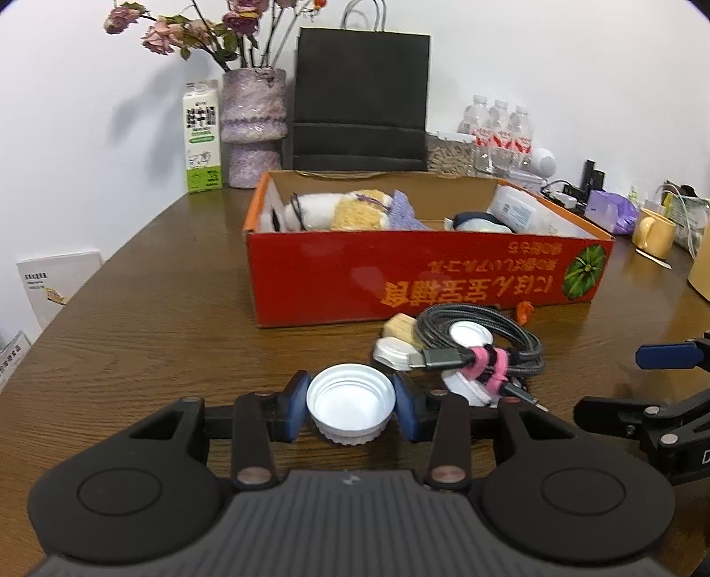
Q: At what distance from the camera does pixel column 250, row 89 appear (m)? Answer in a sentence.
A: The z-distance from the camera to pixel column 250, row 89 is 0.490 m.
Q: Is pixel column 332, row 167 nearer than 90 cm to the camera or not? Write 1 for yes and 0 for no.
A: 1
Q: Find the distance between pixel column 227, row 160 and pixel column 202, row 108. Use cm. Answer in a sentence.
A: The straight-line distance between pixel column 227, row 160 and pixel column 202, row 108 is 12.6 cm.
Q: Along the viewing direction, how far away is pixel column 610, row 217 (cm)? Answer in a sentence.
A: Measured from the camera, pixel column 610, row 217 is 52.3 cm away.
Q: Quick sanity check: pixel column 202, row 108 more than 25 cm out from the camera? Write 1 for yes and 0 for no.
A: 1
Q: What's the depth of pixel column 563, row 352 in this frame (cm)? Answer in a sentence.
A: From the viewpoint of this photo, pixel column 563, row 352 is 21.3 cm away.
